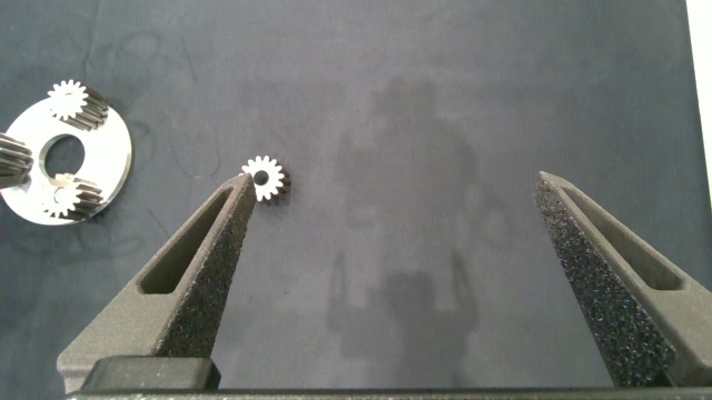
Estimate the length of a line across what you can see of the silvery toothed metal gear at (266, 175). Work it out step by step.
Physical size ≈ 4.3 cm
Endpoints: (258, 157), (278, 199)
Apparent size = √((278 − 258)² + (199 − 157)²) = 47 px
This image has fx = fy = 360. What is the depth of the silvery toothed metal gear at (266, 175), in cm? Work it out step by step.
Depth = focal length × physical size / apparent size = 360 × 4.3 / 47 = 32.9 cm
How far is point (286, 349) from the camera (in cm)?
32.4
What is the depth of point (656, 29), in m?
0.351
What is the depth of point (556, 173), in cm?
33.4
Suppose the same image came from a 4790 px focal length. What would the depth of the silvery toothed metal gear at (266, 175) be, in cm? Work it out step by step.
Depth = focal length × physical size / apparent size = 4790 × 4.3 / 47 = 438.2 cm
